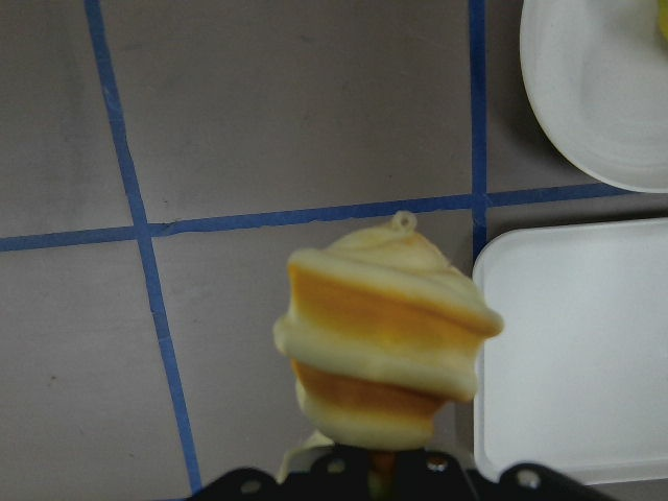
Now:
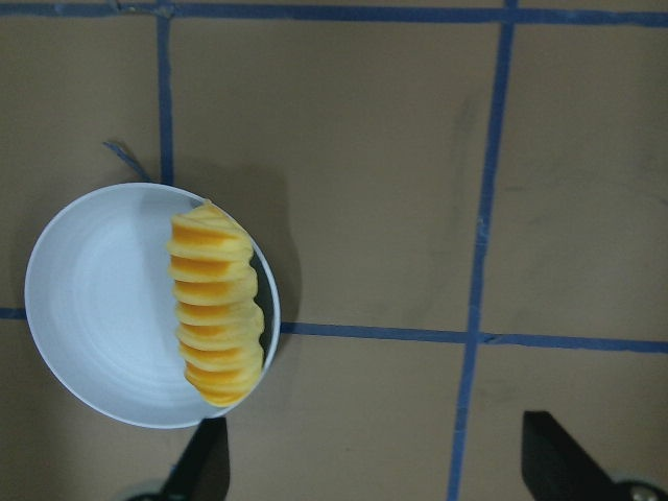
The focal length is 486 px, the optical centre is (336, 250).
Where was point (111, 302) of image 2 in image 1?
out of view
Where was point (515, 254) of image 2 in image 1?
[158, 125]
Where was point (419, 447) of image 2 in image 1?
[127, 363]
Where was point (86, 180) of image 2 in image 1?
out of view
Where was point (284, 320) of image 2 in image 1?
out of view
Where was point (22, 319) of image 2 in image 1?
out of view
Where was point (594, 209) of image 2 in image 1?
[230, 57]
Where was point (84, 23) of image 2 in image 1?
out of view
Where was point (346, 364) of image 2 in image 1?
[16, 284]
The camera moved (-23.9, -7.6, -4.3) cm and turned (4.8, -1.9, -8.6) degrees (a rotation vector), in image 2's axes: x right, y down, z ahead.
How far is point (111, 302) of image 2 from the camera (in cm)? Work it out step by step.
Same point in image 1: out of view, so can't triangulate
Estimated depth ≈ 40.9 cm
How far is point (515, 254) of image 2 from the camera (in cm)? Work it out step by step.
Same point in image 1: (158, 125)
Lens distortion: small
Without the rotation = (158, 125) rotated by (-4.8, 1.9, 8.6) degrees = (196, 145)
Shift in x = 196 − 515 = -319 px
Pixels from centre = 196 − 336 = -140 px
Depth = (focal length × move right − pixels from centre × move ahead) ÷ shift = (486 × (-23.9) − (-140) × (-4.3)) ÷ (-319) = (-11615.4 − 602) ÷ (-319) = -12217.4 ÷ (-319) = 38.3 cm
